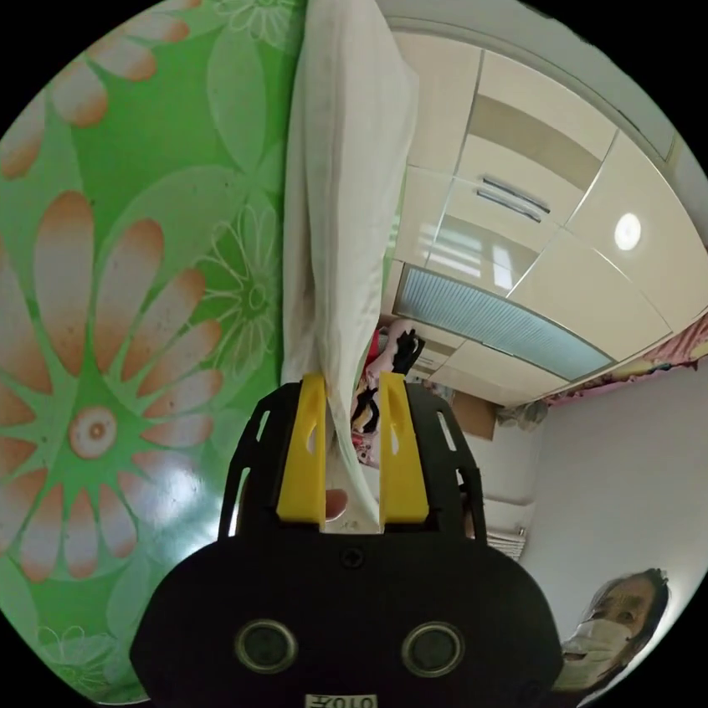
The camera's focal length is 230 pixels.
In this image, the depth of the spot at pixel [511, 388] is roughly 1.905 meters.
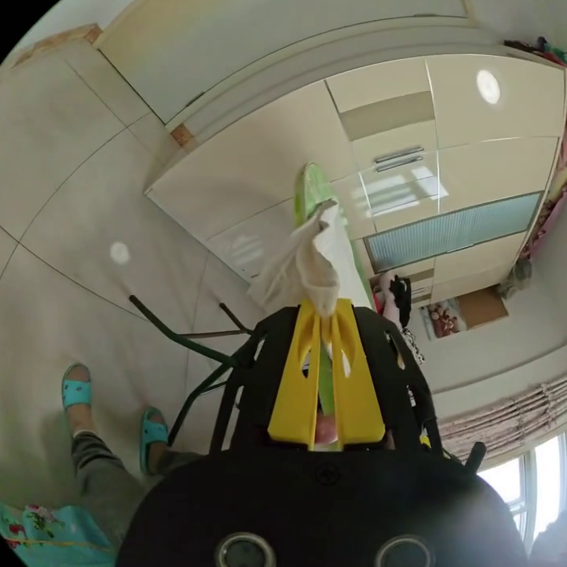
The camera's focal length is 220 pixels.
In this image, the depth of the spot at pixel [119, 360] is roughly 0.706 meters.
